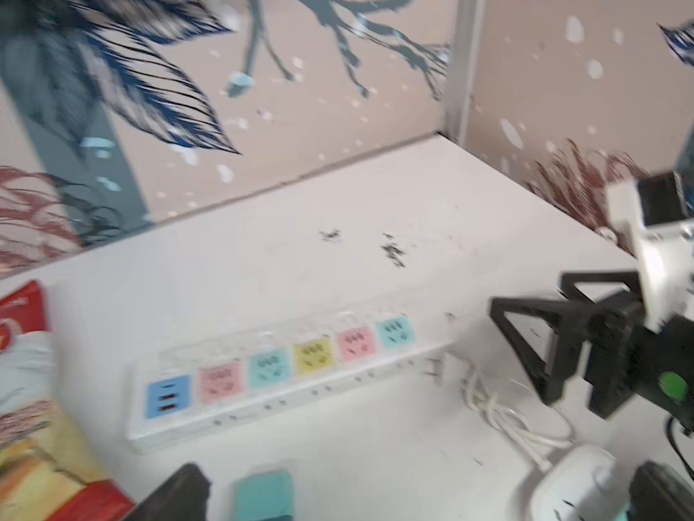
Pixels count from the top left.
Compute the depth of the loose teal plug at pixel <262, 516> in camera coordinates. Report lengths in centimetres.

Looks like 33.0 centimetres.

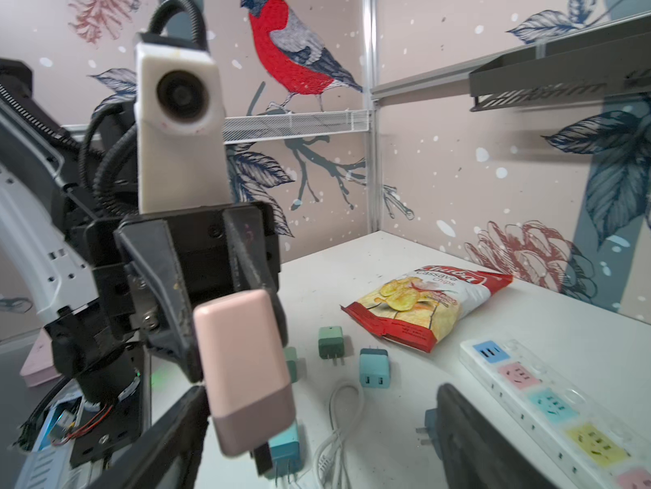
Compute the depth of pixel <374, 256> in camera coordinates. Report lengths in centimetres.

Looks like 77.0 centimetres.

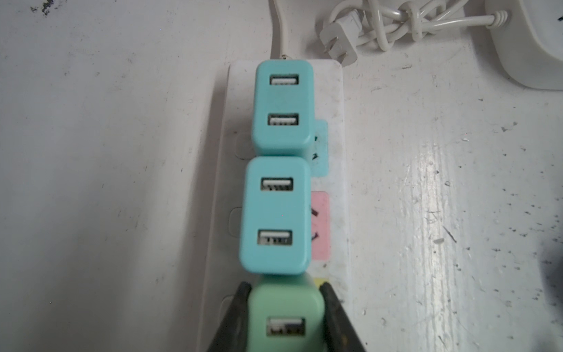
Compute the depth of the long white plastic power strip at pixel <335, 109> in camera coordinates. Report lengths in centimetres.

Looks like 14.3 centimetres.

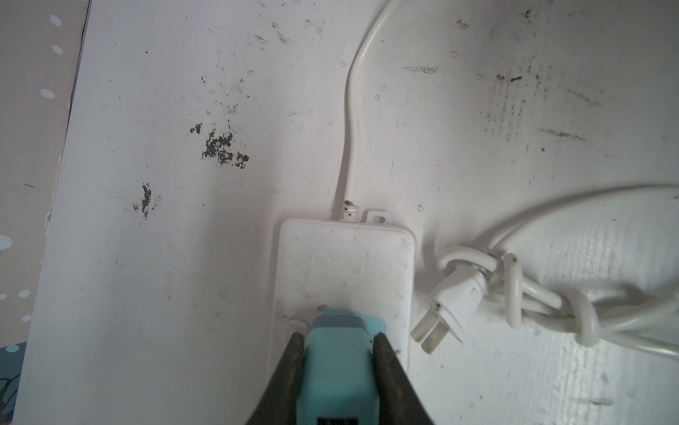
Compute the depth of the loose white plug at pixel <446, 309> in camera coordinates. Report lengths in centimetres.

Looks like 11.4 centimetres.

